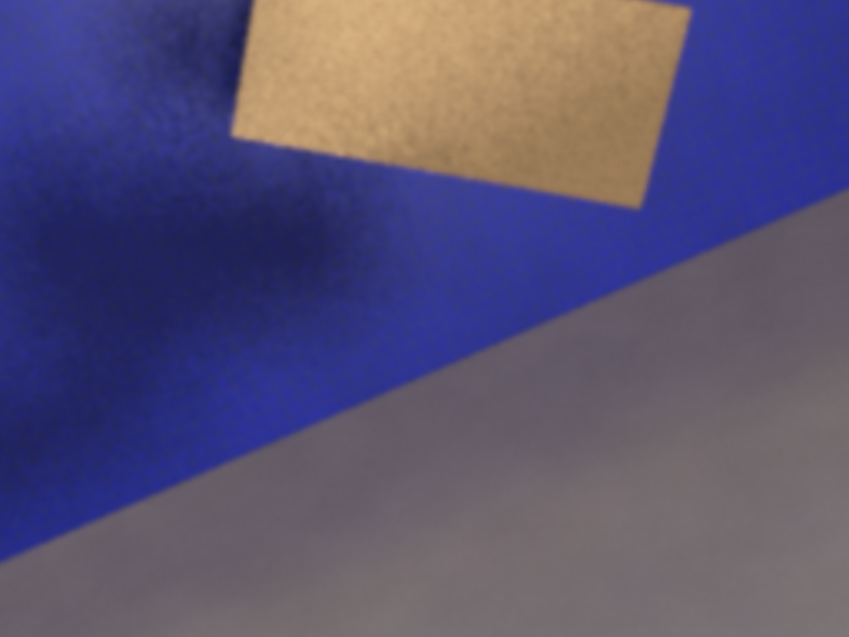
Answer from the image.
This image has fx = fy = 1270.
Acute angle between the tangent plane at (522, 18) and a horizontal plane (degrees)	0 deg
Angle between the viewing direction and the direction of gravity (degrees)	19 deg
